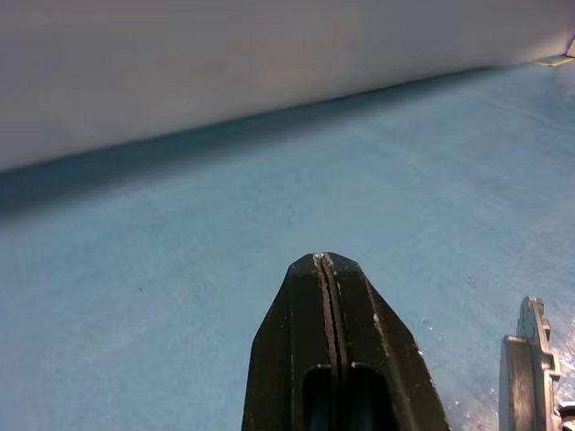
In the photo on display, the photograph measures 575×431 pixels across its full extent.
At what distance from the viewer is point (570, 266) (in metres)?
0.321

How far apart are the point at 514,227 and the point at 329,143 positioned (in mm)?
221

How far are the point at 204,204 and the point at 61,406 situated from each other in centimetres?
19.1

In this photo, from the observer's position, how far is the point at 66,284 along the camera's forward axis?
0.867 ft

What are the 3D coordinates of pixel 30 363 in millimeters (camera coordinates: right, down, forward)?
(-157, 91, 218)

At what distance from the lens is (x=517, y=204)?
0.389m

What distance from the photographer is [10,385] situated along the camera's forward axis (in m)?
0.208

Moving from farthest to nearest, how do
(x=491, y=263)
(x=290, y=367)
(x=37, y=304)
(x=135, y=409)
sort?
1. (x=491, y=263)
2. (x=37, y=304)
3. (x=135, y=409)
4. (x=290, y=367)

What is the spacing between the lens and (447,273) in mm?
302

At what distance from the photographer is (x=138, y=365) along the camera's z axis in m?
0.223

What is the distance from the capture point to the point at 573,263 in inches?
12.83

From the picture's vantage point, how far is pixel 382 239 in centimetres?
32.7

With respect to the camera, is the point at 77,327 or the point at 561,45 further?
the point at 561,45

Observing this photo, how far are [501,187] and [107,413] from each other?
0.429 meters

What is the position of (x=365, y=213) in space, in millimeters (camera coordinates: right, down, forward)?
(75, -2, 352)

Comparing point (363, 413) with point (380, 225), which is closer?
point (363, 413)

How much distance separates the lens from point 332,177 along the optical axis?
1.291 feet

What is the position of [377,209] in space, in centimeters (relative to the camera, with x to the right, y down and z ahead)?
(8.8, -0.5, 35.9)

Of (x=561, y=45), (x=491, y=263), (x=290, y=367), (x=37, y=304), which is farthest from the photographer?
(x=561, y=45)

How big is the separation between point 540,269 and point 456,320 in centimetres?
11.4

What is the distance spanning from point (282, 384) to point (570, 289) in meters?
0.338

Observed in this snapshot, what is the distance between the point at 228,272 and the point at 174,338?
0.210 feet

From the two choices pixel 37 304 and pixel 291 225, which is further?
pixel 291 225
